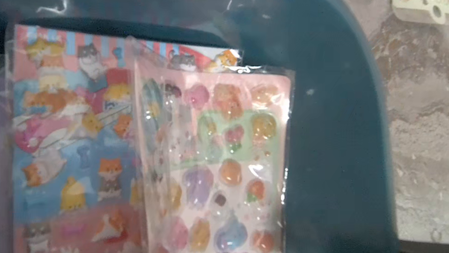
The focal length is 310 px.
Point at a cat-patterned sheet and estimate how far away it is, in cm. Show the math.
Position in the image: (77, 189)
Edge pixels: (13, 194), (142, 192)
Size in pixels = sqrt((142 - 13)**2 + (194 - 192)**2) = 129 px
Real size ~ 4.0 cm
Distance from the camera = focal length * real size / size in pixels = 310 * 4.0 / 129 = 9.6 cm
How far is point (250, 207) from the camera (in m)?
0.13
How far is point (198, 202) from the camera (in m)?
0.12
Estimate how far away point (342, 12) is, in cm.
11.9
